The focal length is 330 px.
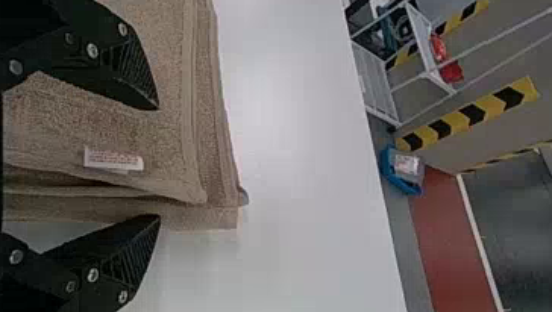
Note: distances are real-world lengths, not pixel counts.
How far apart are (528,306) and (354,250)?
3.216 m

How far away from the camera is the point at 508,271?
2.619 metres

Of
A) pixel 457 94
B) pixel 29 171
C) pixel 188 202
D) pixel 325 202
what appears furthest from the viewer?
pixel 457 94

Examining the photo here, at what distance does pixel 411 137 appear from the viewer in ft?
6.970

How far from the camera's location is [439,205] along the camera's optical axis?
2.283 m

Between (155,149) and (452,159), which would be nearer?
(155,149)

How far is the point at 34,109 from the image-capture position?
0.594 ft

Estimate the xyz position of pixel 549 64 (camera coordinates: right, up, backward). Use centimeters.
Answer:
(133.6, 44.8, -159.1)

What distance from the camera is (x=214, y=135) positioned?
0.804ft

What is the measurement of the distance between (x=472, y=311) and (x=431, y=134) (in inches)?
44.58

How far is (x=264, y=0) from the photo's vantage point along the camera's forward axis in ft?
1.300

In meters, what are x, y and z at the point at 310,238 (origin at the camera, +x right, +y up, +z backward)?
(0.030, -0.072, -0.285)

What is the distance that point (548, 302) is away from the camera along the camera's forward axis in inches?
114.37

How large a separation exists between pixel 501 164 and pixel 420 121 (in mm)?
2278

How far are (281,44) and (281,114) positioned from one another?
0.328 feet

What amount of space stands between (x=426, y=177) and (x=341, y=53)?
2133 mm

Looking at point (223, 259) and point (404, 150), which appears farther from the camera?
point (404, 150)

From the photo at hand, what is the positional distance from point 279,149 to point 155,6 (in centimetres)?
15.7

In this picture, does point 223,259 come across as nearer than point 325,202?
Yes

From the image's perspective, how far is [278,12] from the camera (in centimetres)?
40.3

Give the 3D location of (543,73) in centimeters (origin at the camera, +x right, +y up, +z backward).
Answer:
(132.1, 40.8, -160.8)

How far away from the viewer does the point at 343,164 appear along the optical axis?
357 mm

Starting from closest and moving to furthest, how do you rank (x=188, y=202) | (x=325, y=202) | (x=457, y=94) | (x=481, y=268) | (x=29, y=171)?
(x=29, y=171)
(x=188, y=202)
(x=325, y=202)
(x=457, y=94)
(x=481, y=268)
